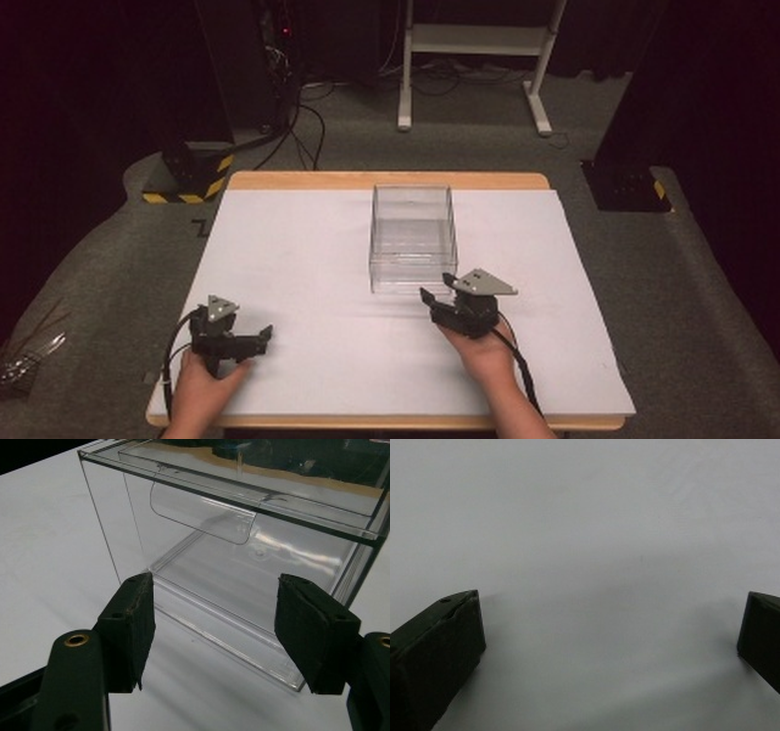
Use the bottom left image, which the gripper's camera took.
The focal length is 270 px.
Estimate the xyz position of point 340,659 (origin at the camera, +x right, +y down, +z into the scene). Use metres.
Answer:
(0.042, 0.022, 0.076)

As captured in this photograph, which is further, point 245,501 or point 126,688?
point 245,501

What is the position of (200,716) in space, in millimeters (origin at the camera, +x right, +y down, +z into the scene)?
(3, 77, 153)

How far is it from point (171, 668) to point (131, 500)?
0.109 m

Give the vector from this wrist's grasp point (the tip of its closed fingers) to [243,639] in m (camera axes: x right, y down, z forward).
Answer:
(0.026, 0.030, 0.076)

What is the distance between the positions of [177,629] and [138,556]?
0.201 feet

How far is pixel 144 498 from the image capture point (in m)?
0.152

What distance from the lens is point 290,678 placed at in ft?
0.550

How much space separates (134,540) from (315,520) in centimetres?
12.4

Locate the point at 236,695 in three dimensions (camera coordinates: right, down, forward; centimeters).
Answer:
(2.5, 6.7, 16.1)

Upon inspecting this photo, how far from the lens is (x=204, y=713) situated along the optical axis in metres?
0.154

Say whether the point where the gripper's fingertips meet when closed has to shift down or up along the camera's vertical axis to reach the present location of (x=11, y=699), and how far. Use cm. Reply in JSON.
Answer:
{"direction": "down", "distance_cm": 2.0}

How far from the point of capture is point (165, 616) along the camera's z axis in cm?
20.6

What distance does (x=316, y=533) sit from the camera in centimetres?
11.0

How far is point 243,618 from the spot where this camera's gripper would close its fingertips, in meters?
0.094

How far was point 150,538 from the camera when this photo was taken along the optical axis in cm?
17.6

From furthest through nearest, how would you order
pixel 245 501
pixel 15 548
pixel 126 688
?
pixel 15 548, pixel 245 501, pixel 126 688

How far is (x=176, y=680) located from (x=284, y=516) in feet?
0.401

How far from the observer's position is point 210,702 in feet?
0.521

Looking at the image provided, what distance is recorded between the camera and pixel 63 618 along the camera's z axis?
208 millimetres

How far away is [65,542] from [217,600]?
0.181 meters

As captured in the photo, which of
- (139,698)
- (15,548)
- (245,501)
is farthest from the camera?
(15,548)

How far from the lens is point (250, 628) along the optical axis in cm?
19.5

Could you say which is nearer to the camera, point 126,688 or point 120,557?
point 126,688

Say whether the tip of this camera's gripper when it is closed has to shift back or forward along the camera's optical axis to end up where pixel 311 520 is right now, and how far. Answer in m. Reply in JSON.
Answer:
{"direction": "back", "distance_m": 0.022}

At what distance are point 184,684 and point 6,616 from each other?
0.517 feet
